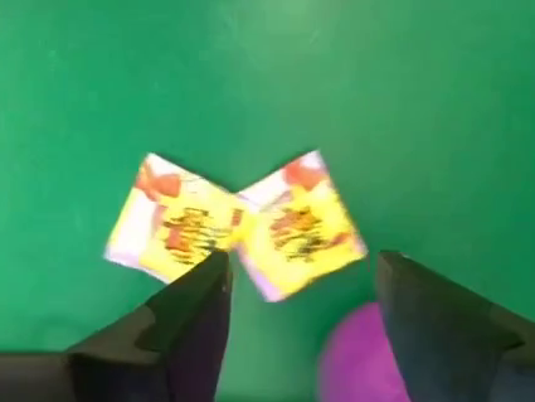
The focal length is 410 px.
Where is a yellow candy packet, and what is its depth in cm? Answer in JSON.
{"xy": [301, 242], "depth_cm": 28.4}
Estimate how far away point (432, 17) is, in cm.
26.1
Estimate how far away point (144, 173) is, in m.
0.268
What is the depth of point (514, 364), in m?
0.055
